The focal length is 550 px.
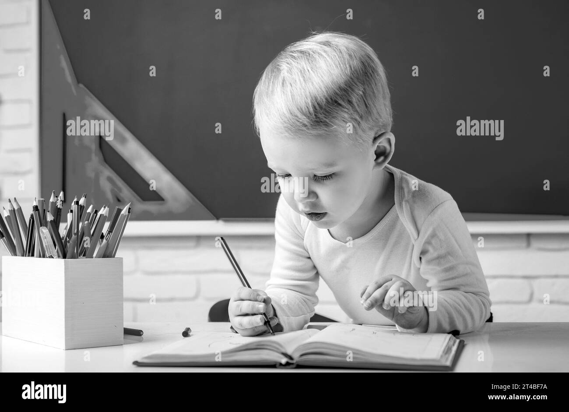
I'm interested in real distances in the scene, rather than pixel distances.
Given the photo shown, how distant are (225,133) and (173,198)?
196 mm

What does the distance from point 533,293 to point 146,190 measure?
3.02 ft

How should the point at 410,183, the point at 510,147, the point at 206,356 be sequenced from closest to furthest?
the point at 206,356 → the point at 410,183 → the point at 510,147

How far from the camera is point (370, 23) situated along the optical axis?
129cm

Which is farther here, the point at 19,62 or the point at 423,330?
the point at 19,62

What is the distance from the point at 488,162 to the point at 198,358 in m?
0.95

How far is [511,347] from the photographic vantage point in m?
0.59

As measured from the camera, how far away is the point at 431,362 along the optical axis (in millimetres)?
468

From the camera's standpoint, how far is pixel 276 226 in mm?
901

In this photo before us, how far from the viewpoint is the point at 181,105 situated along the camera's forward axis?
1.33 metres

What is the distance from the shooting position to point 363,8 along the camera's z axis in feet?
4.23

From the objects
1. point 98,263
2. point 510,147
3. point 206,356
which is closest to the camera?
point 206,356

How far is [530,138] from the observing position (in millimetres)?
1236

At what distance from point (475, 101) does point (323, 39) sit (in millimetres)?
663

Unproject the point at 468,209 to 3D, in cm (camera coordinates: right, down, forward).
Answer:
(41, 1, 124)

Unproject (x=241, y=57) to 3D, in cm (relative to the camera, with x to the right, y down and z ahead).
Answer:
(-10, -35, 131)

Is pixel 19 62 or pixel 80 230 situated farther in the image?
pixel 19 62

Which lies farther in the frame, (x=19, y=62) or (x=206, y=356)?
(x=19, y=62)

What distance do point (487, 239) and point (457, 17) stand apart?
1.68 ft

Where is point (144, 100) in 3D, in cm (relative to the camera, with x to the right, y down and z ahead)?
(-34, -26, 134)

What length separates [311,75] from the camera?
25.4 inches

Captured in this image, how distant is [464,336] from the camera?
26.5 inches

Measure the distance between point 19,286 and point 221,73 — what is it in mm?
805
